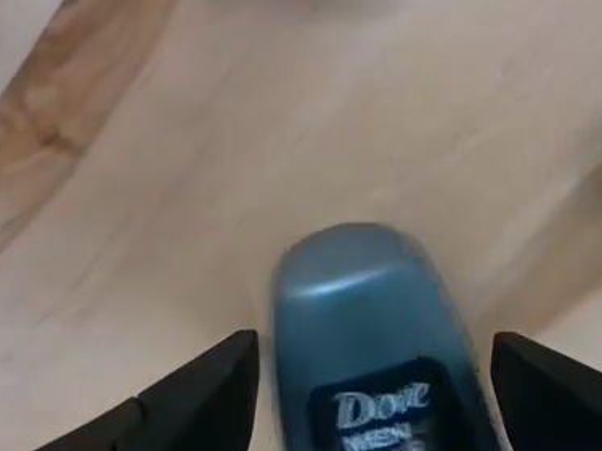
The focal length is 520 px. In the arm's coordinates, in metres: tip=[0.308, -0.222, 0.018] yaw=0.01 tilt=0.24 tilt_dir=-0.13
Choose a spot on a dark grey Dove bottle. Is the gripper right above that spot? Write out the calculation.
Dark grey Dove bottle: pixel (381, 400)
Where the gripper would land: (373, 358)
Error right in the image ~ -0.005 m
Error up in the image ~ 0.003 m
Image right, in the arm's axes = (cos(yaw), sin(yaw)) = (cos(0.01), sin(0.01)) = (1.000, 0.010)
Image up, in the arm's axes = (-sin(yaw), cos(yaw)) = (-0.010, 1.000)
Move = error right * image right + error up * image up = -0.005 * (1.000, 0.010) + 0.003 * (-0.010, 1.000) = (-0.005, 0.003) m
Goal = tip + move = (0.308, -0.222) + (-0.005, 0.003) = (0.303, -0.219) m
Distance to move = sqrt((-0.005)**2 + 0.003**2) = 0.006 m
Lined up (within 0.02 m)? 0.006 < 0.02, so yes
